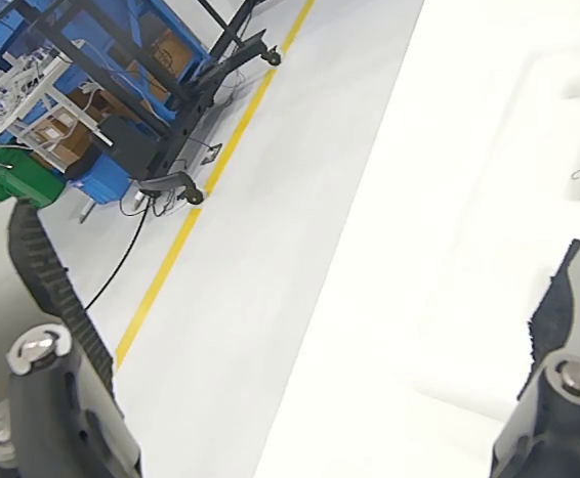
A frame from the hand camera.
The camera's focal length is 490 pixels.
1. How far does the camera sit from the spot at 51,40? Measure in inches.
82
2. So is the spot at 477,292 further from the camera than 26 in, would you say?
No
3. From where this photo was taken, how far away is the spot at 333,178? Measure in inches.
66
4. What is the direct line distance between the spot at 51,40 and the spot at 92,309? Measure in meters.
1.21
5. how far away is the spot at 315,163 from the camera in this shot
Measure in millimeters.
1818
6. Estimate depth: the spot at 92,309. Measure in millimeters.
2311
